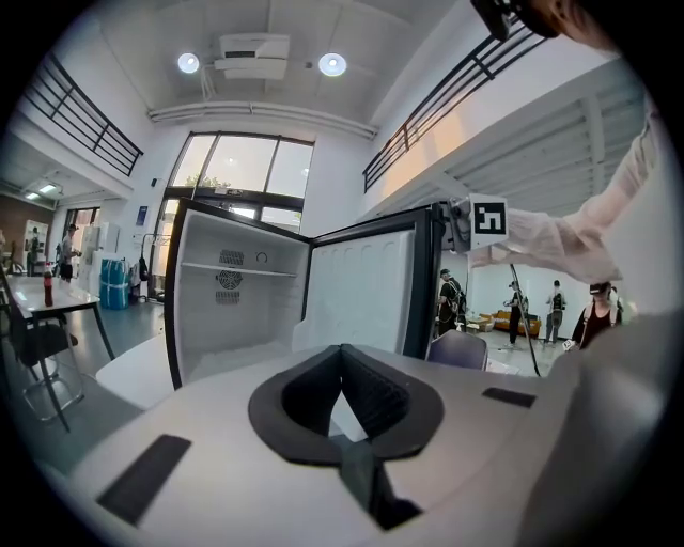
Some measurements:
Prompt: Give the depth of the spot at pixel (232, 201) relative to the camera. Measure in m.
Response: 3.123 metres

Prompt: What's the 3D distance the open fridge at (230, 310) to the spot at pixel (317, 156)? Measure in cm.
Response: 411.3 centimetres

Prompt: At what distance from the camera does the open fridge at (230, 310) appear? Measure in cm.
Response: 53.8 centimetres

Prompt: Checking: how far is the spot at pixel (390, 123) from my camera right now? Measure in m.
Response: 2.759 metres

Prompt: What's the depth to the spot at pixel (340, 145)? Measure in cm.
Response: 358.4 centimetres

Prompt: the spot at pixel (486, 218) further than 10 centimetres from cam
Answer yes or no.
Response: yes

